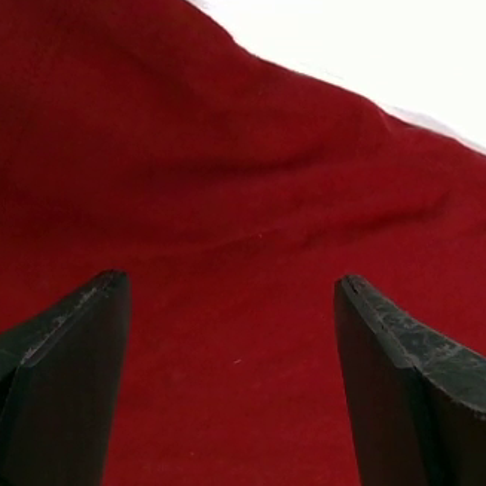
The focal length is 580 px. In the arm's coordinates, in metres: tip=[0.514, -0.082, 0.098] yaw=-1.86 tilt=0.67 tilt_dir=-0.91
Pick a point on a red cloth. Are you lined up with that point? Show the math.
Red cloth: pixel (104, 133)
Going straight down, the gripper lands at: (154, 192)
Error right in the picture ≈ -0.015 m
Error up in the picture ≈ 0.024 m
Picture right, in the arm's axes = (cos(yaw), sin(yaw)) = (cos(-1.86), sin(-1.86)) = (-0.285, -0.958)
Picture up, in the arm's axes = (-sin(yaw), cos(yaw)) = (0.958, -0.285)
Move = error right × picture right + error up × picture up = -0.015 × (-0.285, -0.958) + 0.024 × (0.958, -0.285) = (0.027, 0.008) m
Goal = tip + move = (0.514, -0.082) + (0.027, 0.008) = (0.541, -0.074) m
Distance to move = √(0.027² + 0.008²) = 0.028 m
Lined up (within 0.02 m)? 0.028 ≥ 0.02, so no
